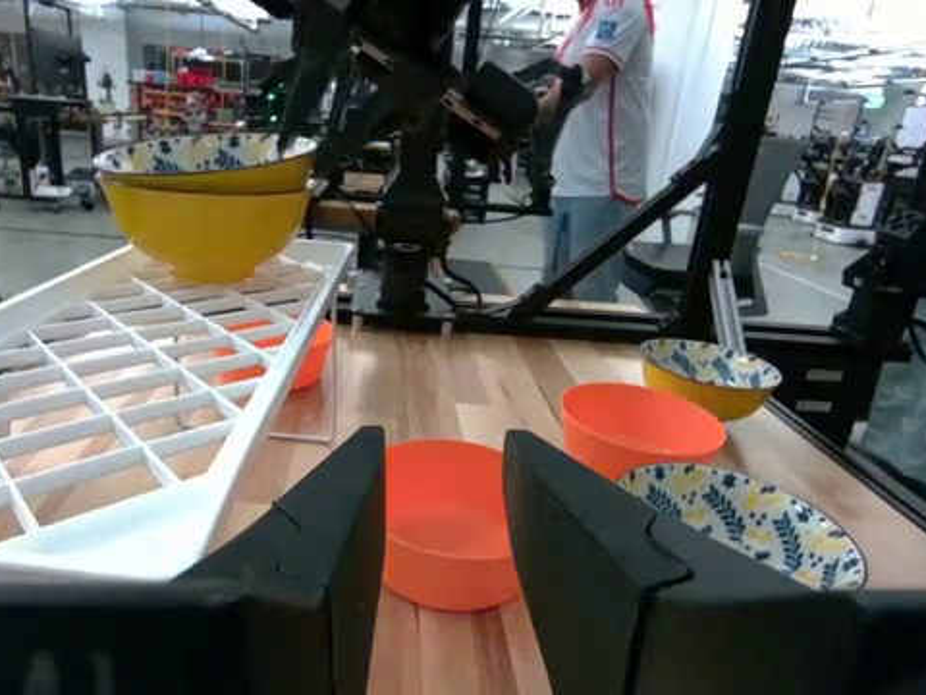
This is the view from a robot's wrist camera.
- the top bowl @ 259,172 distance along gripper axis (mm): 231
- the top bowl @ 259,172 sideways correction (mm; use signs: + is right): -81
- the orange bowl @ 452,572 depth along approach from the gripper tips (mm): 161
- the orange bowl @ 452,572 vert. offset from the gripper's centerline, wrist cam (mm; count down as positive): 156
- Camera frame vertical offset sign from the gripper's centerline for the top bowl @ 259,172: up
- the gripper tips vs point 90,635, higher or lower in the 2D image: higher
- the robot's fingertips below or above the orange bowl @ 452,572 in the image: above
